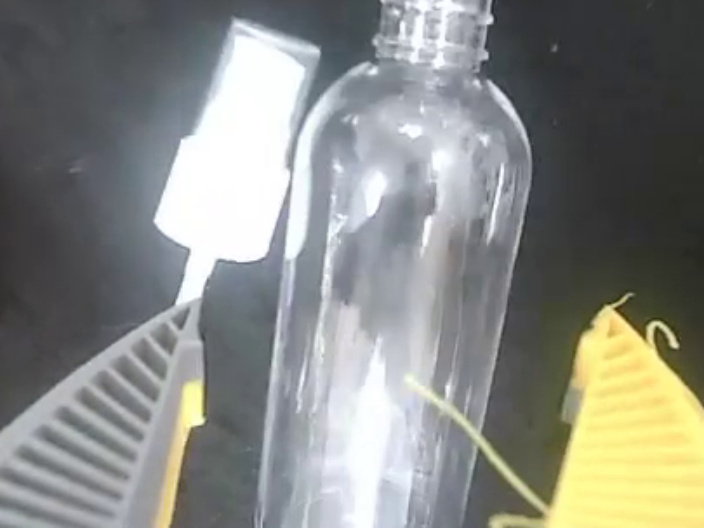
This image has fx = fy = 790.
What's the depth to the surface at <685, 174>, in centimeters? A rough figure will do. About 17 centimeters
Could you estimate how far the surface at <228, 245> is from the camera, in centimeters? A rough figure will do. About 16 centimeters
What is the direct line distance between the surface at <44, 381> and the surface at <586, 136>, in centimeters? A rough figure will do. About 13 centimeters
Between the surface at <591, 191> and the surface at <119, 513>, which is at greater depth? The surface at <591, 191>
Which is nearer to the camera, would you say: the surface at <595, 65> or the surface at <44, 381>? The surface at <595, 65>
camera to the surface at <586, 136> distance pls
Use centimeters. A rough figure will do. About 17 centimeters
If you measured straight from the surface at <591, 191> to the surface at <119, 513> with a ruler, what would you get, in centimeters? A rough figure will do. About 12 centimeters
